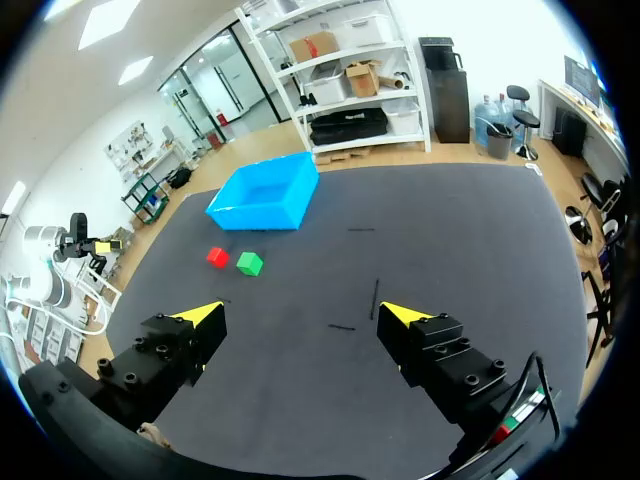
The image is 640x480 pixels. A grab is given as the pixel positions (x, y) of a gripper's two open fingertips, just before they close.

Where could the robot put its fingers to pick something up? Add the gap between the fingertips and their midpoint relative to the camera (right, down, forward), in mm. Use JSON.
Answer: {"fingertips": [[212, 269], [226, 250]], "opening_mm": 51, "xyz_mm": [-191, 57, 423]}

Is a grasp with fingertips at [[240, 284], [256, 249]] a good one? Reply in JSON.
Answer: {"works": true}

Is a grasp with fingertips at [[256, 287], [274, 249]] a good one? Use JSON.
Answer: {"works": false, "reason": "misses"}

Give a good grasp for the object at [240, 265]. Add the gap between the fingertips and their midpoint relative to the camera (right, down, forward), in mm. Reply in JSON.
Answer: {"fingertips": [[236, 281], [268, 250]], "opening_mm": 84, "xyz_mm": [-103, 61, 374]}

